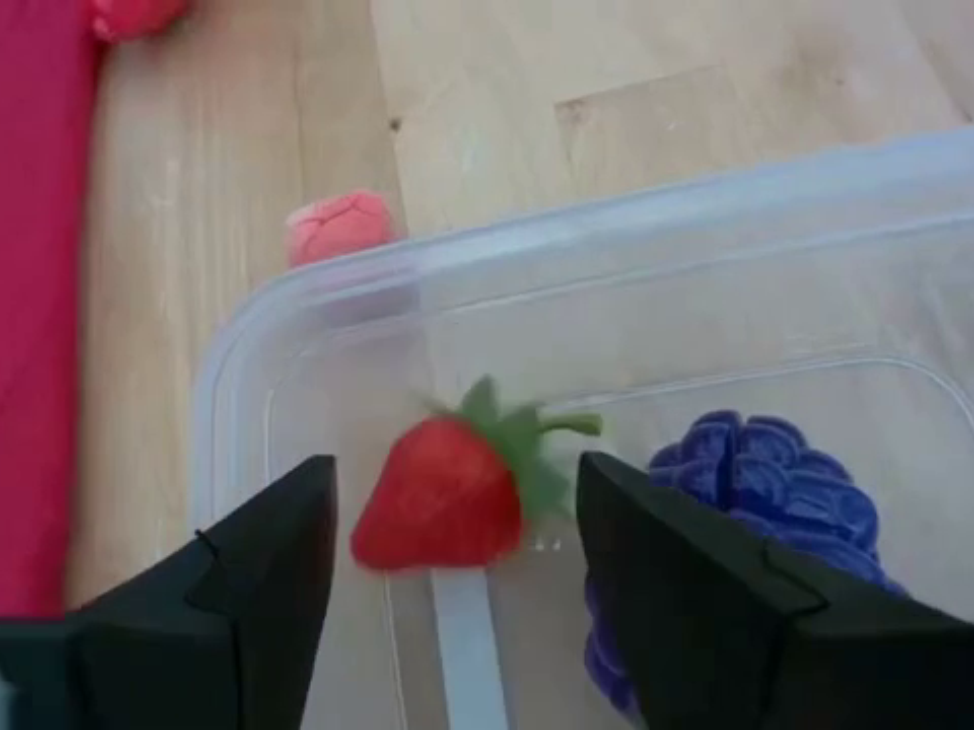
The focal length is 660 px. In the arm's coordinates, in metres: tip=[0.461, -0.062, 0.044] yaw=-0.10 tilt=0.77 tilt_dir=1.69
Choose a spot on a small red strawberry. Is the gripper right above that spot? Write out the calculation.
Small red strawberry: pixel (467, 485)
Going straight down, the gripper lands at: (468, 502)
Offset right in the image ≈ 0.001 m
Offset up in the image ≈ 0.004 m
Image right, in the arm's axes = (cos(yaw), sin(yaw)) = (cos(-0.10), sin(-0.10)) = (0.995, -0.100)
Image up, in the arm's axes = (-sin(yaw), cos(yaw)) = (0.100, 0.995)
Move = offset right · image right + offset up · image up = 0.001 · (0.995, -0.100) + 0.004 · (0.100, 0.995) = (0.001, 0.004) m
Goal = tip + move = (0.461, -0.062) + (0.001, 0.004) = (0.462, -0.058) m
Length of the move = √(0.001² + 0.004²) = 0.004 m
Lined up (within 0.02 m)? 0.004 < 0.02, so yes
